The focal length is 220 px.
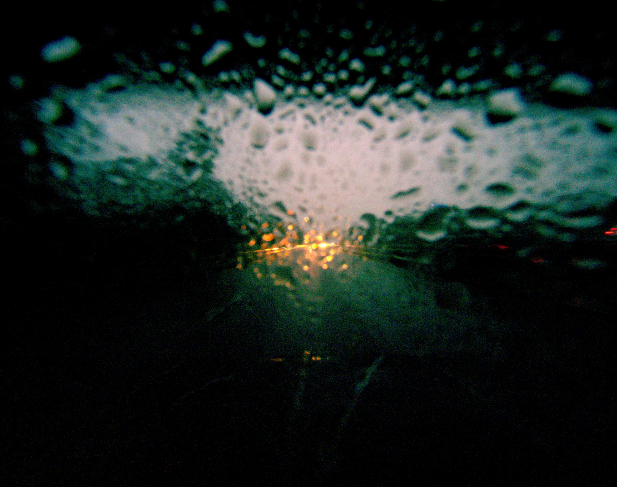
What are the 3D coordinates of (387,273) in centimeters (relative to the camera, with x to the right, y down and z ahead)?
(402, 143, 1117)

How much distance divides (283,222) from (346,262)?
195ft

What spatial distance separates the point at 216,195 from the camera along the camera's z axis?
27.0 metres

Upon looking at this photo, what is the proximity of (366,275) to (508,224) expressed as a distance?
60.0 meters

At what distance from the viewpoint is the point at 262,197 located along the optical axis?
49578 mm

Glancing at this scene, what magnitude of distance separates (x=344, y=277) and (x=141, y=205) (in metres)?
58.0

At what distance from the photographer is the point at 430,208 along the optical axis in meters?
71.0

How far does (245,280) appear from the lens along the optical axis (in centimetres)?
1094

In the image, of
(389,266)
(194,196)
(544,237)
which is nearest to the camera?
(544,237)

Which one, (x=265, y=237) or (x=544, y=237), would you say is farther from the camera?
(x=265, y=237)

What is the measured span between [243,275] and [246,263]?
29.2 ft

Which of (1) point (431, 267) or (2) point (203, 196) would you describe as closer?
(1) point (431, 267)

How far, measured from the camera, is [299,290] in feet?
25.4

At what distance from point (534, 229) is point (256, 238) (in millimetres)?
66322

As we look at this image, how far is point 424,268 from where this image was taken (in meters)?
12.4

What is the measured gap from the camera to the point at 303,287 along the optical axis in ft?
26.7

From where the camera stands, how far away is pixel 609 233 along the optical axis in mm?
47109

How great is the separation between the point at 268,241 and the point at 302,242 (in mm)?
59502

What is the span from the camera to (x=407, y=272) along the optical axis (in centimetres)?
1170

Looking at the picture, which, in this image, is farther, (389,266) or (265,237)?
(265,237)

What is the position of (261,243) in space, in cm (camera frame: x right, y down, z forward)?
(-1146, -54, 5094)

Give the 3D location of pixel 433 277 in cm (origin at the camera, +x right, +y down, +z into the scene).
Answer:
(575, 145, 1008)

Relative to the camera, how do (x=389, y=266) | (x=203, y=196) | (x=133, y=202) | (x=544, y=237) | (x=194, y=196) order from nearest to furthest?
1. (x=544, y=237)
2. (x=389, y=266)
3. (x=203, y=196)
4. (x=194, y=196)
5. (x=133, y=202)
